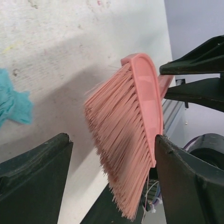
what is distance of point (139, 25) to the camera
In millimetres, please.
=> 345 mm.
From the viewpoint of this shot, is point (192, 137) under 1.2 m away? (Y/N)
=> Y.
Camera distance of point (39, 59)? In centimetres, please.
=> 18.3 cm.
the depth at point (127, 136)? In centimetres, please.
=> 16.3 cm.
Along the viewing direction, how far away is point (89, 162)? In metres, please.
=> 0.242 m.
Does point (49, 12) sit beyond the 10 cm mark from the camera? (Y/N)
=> Y.
